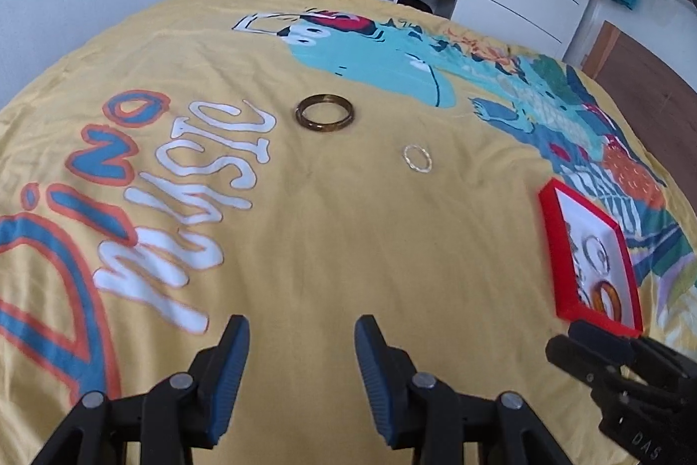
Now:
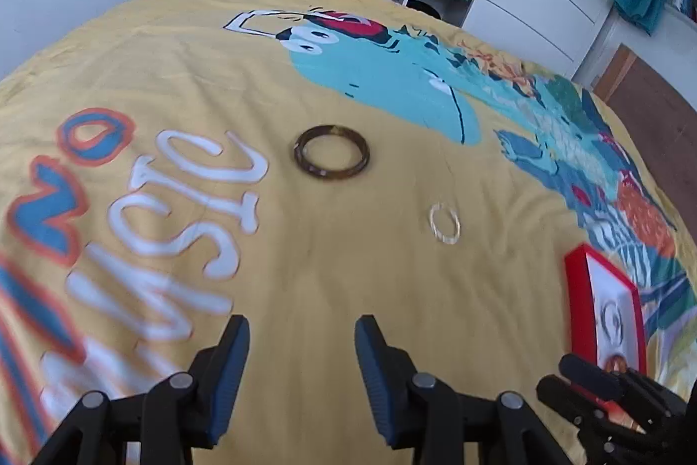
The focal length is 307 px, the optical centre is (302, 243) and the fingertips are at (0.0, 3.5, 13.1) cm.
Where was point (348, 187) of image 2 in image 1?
[338, 135]
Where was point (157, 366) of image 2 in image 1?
[195, 241]
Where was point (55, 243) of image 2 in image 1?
[112, 175]
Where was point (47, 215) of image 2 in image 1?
[103, 159]
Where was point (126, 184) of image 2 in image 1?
[168, 135]
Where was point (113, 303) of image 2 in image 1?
[161, 204]
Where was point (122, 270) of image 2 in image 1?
[168, 185]
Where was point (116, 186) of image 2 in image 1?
[160, 137]
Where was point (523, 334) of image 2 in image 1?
[496, 243]
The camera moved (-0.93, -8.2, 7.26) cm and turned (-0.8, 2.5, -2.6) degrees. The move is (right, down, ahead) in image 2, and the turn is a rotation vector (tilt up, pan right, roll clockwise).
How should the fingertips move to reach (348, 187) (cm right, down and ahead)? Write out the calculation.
Same point in image 1: (338, 135)
Lens distortion: too large to triangulate
Estimated depth ≈ 28.0 cm
Right of the camera = (x − centre x) × depth ÷ focal length = (348 − 302) × 28.0 ÷ 307 = 4.2 cm
Down from the camera = (y − centre y) × depth ÷ focal length = (187 − 243) × 28.0 ÷ 307 = -5.1 cm
From the fingertips = (right, down, depth) − fingertips = (4.2, -5.1, 28.0) − (0.0, 3.5, 13.1) = (4.2, -8.6, 14.9) cm
Is that point where the fingertips would close? no
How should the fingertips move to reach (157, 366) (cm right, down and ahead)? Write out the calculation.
Same point in image 1: (195, 241)
Lens distortion: too large to triangulate
Estimated depth ≈ 15.7 cm
Right of the camera ≈ -8.6 cm
Down from the camera ≈ 7.3 cm
From the fingertips = (right, down, depth) − fingertips = (-8.6, 7.3, 15.7) − (0.0, 3.5, 13.1) = (-8.6, 3.8, 2.6) cm
Is that point where the fingertips would close? no
